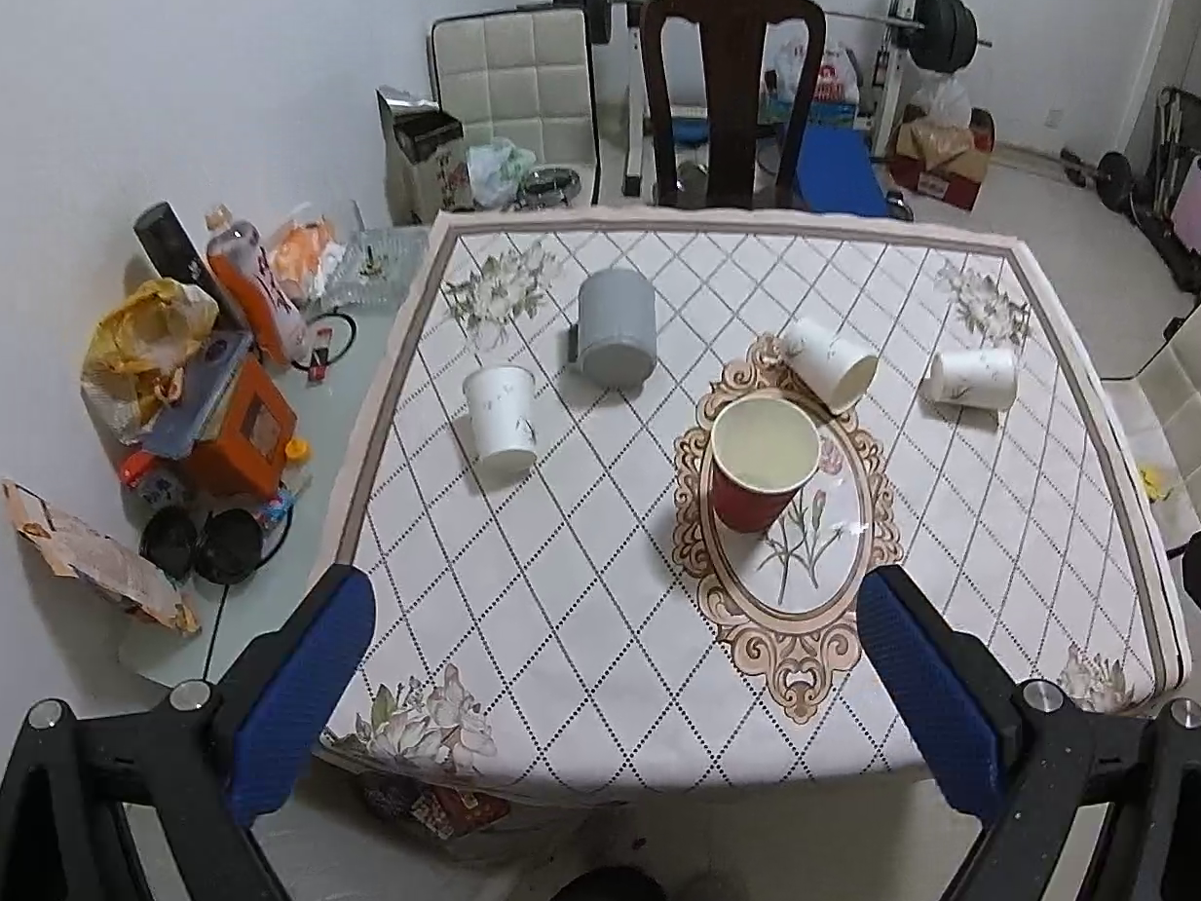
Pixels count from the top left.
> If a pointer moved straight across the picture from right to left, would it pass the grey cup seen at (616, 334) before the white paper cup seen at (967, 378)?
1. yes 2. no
2
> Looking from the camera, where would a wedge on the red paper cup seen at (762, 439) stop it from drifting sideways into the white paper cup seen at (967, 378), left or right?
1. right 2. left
1
